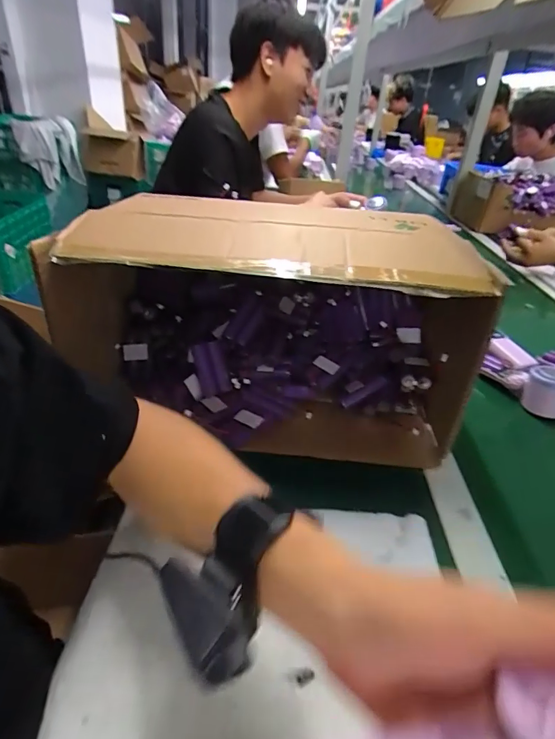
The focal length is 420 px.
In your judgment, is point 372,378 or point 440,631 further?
point 372,378

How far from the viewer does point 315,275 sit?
366mm

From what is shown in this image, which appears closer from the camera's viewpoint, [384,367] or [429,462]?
[429,462]

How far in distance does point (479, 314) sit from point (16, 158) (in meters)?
2.724

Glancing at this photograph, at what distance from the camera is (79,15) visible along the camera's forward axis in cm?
215.4

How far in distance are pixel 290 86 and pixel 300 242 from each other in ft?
2.612

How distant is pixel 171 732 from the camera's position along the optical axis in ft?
0.842

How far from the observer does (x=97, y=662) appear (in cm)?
28.1

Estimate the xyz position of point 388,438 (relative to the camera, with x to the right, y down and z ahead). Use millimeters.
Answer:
(131, 83, 498)

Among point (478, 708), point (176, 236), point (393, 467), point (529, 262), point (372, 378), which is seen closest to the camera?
point (478, 708)

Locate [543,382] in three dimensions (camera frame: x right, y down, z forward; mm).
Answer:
(355, 18, 560)

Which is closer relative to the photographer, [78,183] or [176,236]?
[176,236]

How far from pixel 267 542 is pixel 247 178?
1.057 m

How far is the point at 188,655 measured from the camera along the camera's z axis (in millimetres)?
209

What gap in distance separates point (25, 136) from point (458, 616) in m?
2.739

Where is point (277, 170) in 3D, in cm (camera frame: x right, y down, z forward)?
(0.1, -77.8, 163.6)

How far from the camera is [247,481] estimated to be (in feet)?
0.862

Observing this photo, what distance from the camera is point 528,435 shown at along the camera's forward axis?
1.973ft

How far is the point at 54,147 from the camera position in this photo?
222.9 centimetres

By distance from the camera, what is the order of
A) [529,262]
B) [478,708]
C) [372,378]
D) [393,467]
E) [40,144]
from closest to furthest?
[478,708] → [393,467] → [372,378] → [529,262] → [40,144]

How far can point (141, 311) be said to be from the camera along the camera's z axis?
1.754ft

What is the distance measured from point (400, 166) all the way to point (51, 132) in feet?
6.474

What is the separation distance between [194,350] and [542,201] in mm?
1417
